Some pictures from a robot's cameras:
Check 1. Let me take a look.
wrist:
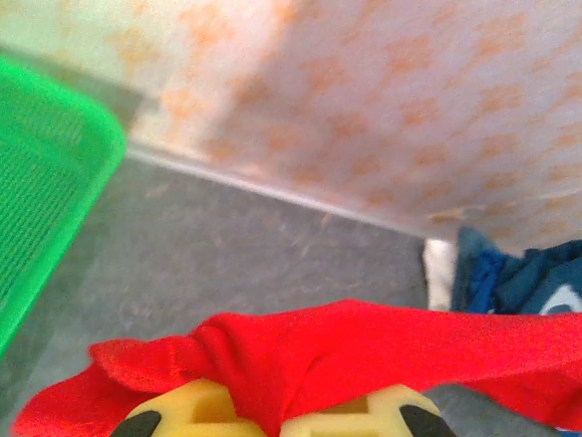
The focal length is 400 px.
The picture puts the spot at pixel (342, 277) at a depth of 62 cm.
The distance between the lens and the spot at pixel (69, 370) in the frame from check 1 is 41 cm.
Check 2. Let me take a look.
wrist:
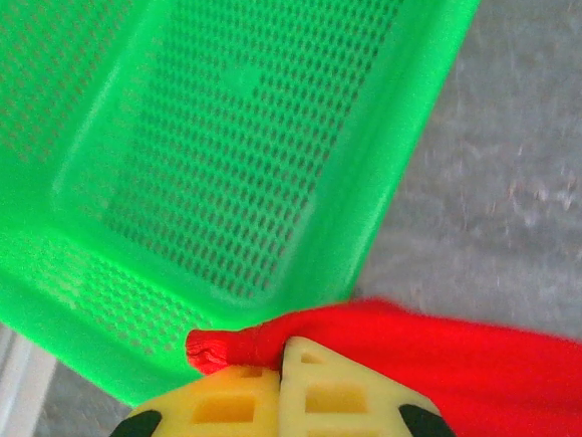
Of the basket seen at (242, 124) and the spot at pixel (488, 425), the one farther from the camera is the basket seen at (242, 124).
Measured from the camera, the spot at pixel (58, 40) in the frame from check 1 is 43 cm away.
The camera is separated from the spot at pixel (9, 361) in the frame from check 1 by 39 cm.
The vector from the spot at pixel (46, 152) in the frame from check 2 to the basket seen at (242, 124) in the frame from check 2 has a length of 14 cm.
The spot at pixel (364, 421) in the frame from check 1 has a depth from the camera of 6 cm.
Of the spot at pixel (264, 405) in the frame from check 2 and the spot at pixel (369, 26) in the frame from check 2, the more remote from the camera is the spot at pixel (369, 26) in the frame from check 2.
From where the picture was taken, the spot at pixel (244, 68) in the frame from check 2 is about 28 cm away.
